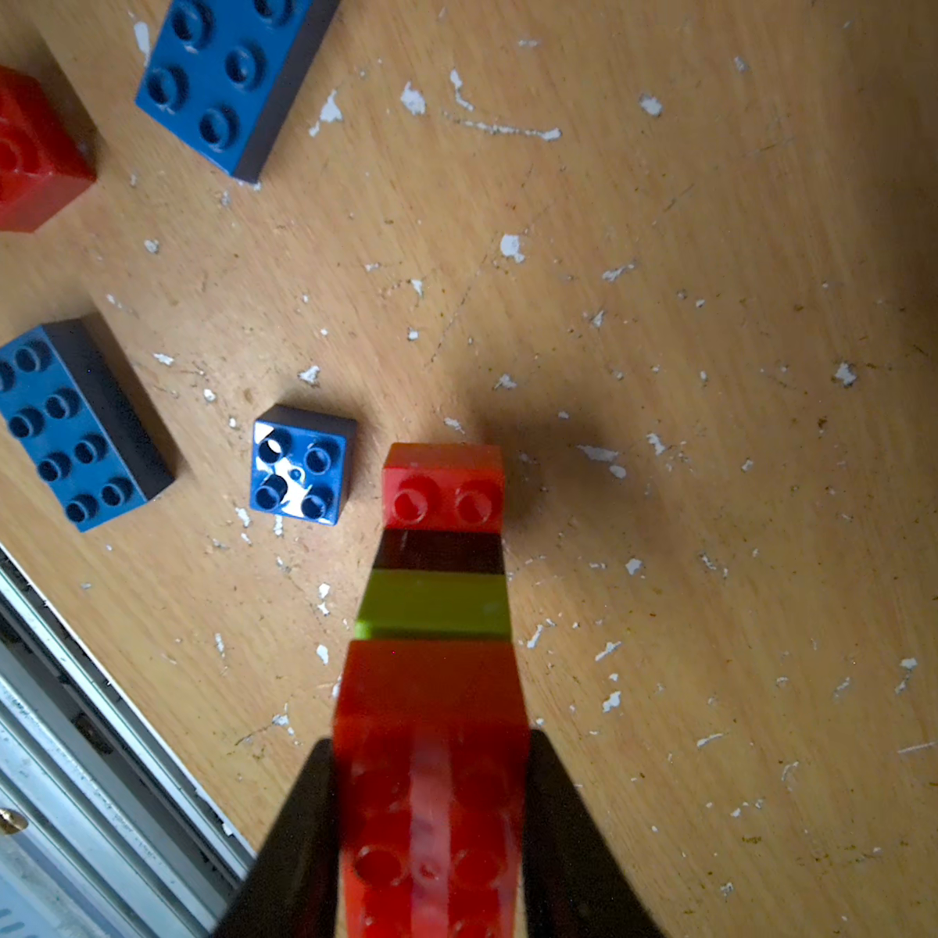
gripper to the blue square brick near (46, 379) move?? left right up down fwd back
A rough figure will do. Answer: 122mm to the left, 34mm up and 103mm forward, relative to the hand.
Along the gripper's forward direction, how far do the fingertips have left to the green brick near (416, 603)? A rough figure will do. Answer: Around 20mm to go.
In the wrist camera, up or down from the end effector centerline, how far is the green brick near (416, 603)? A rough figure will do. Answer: That's 18mm up, gripper frame.
